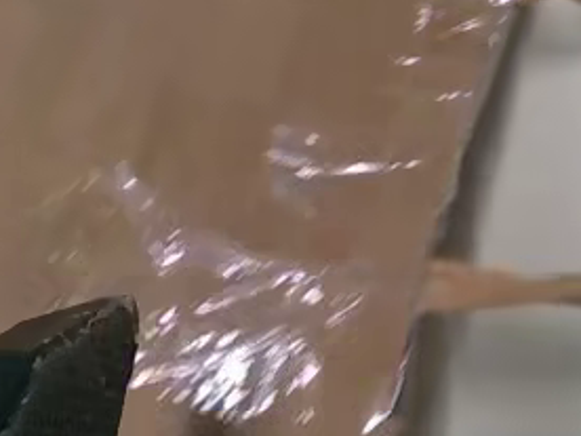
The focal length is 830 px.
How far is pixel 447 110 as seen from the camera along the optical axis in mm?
132

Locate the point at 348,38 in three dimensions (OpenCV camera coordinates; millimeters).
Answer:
(10, -29, 136)

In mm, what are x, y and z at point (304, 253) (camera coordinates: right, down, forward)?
(2, 5, 122)

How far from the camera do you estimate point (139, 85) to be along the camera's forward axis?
136 mm

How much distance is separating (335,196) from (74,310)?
0.044 meters

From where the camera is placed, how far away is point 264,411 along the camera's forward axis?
4.47 inches

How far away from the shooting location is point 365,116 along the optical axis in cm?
13.1

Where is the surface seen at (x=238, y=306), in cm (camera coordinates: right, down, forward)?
(-0.7, 1.3, 12.0)

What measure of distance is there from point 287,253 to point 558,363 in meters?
0.045

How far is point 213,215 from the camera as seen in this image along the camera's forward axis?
126 millimetres

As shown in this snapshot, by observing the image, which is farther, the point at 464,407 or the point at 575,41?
the point at 575,41

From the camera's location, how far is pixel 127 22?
0.141 meters

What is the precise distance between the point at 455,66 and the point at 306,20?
1.00 inches

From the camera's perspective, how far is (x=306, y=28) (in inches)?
5.37

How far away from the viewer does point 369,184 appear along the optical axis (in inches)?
4.96

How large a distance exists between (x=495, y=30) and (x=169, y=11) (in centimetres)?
5.4

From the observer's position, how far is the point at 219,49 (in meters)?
0.136

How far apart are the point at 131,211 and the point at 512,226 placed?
0.062m

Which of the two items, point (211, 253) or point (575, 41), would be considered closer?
point (211, 253)
